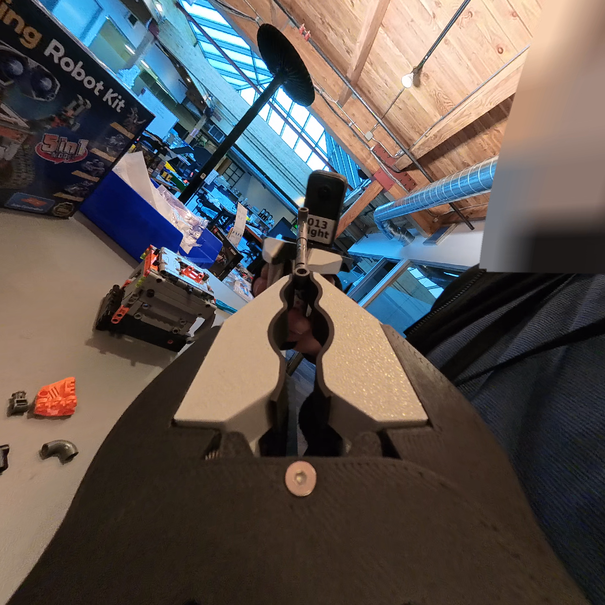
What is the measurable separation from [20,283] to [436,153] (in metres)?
4.312

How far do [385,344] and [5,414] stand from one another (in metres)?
0.262

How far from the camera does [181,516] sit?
0.145 ft

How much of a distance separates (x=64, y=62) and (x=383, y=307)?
434.8cm

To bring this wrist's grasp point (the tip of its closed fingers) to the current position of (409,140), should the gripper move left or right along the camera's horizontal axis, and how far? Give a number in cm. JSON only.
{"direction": "right", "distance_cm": 153.2}

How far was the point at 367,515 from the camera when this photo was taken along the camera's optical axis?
4.4cm

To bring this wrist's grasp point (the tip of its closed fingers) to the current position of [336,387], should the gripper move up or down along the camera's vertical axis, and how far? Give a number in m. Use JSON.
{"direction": "down", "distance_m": 0.039}

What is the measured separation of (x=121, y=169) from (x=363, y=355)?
22.52 inches

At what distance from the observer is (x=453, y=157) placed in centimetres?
328.2

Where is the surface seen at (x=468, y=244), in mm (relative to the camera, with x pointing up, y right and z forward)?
(735, 2125, 3244)

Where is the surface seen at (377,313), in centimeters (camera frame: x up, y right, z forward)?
(-19.0, 126.7, 431.5)

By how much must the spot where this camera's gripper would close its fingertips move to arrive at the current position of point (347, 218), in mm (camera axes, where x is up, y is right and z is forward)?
(1357, 729, 3997)

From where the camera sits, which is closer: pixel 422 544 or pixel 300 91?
pixel 422 544

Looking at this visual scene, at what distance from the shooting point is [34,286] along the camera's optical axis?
277 millimetres

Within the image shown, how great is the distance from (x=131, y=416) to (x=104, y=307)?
31.6 cm

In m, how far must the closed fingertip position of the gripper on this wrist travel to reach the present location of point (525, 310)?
0.233

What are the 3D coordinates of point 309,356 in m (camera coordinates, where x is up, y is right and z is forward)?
(-0.067, 0.008, 0.317)

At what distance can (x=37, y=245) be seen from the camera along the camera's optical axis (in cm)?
32.6

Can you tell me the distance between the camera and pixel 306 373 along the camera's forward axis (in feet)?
11.995

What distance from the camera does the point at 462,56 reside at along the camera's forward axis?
2.263m

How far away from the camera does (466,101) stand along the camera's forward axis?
2.470 metres

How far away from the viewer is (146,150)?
2.683m

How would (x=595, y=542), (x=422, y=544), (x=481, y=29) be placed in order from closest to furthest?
(x=422, y=544)
(x=595, y=542)
(x=481, y=29)

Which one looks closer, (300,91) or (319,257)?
(319,257)

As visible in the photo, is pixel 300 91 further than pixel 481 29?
No

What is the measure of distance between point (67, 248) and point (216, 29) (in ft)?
21.332

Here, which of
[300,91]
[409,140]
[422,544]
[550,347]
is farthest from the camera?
[409,140]
